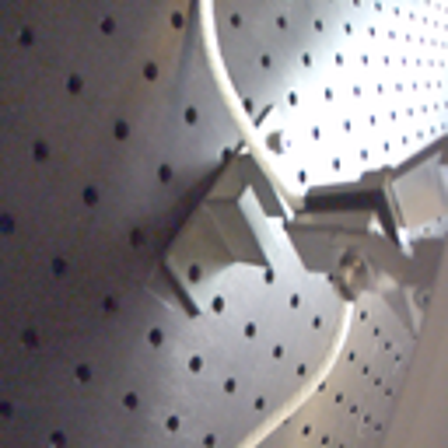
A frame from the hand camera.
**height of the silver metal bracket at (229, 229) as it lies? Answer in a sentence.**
In this pose, the height of the silver metal bracket at (229, 229) is 1.1 inches.

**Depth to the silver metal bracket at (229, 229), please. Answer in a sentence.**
The image puts the silver metal bracket at (229, 229) at a depth of 6.6 inches.

